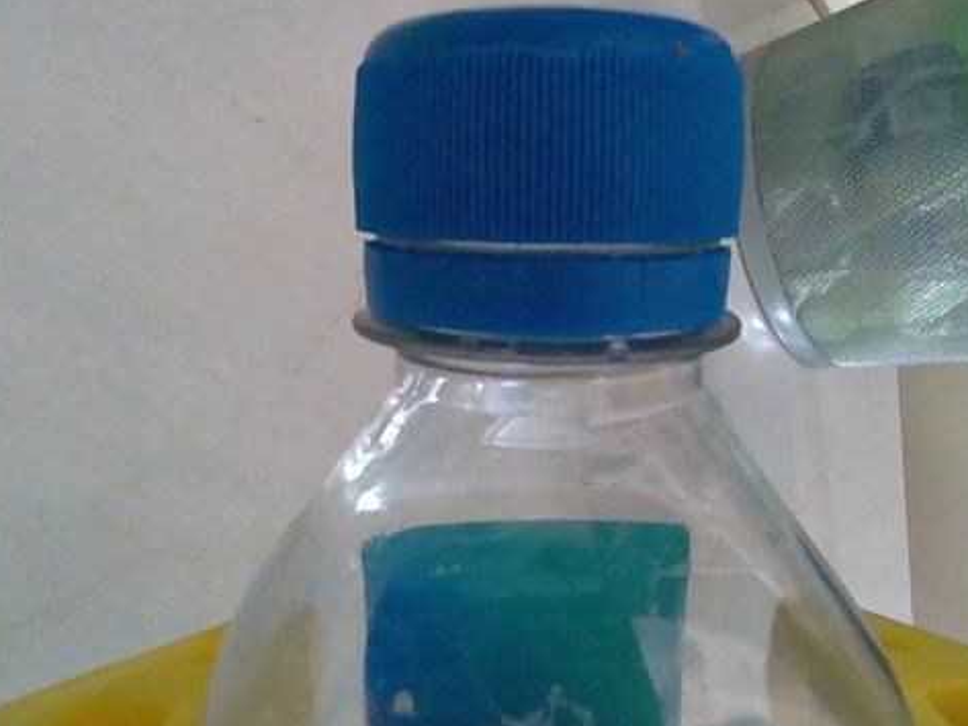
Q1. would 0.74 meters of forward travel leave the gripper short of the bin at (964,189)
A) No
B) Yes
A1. A)

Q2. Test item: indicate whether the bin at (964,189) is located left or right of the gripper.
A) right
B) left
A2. A)

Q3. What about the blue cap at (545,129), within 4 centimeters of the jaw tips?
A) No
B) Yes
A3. A)

